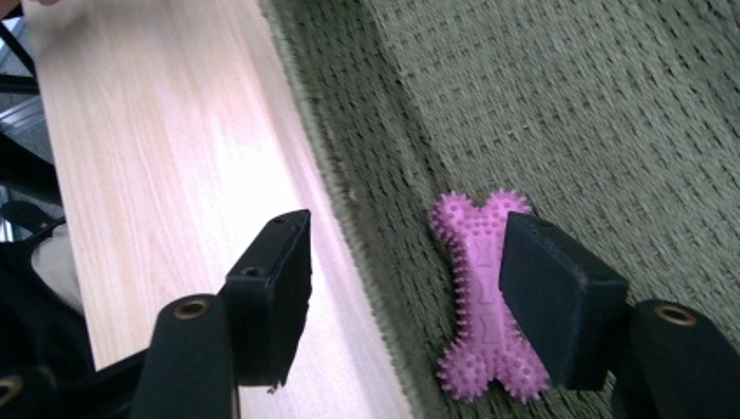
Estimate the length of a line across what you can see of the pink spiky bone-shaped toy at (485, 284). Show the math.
True size: about 9.3 cm
Endpoints: (480, 206), (493, 380)
Size in pixels = sqrt((493 - 480)^2 + (380 - 206)^2) = 174 px
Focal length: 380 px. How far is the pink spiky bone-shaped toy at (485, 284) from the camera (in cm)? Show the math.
Depth = focal length * true size / size in pixels = 380 * 9.3 / 174 = 20.3 cm
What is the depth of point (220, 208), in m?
0.287
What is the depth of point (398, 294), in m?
0.243
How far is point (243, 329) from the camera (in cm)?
7.1
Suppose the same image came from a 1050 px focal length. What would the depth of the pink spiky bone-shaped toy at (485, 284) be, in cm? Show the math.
Depth = focal length * true size / size in pixels = 1050 * 9.3 / 174 = 56.1 cm
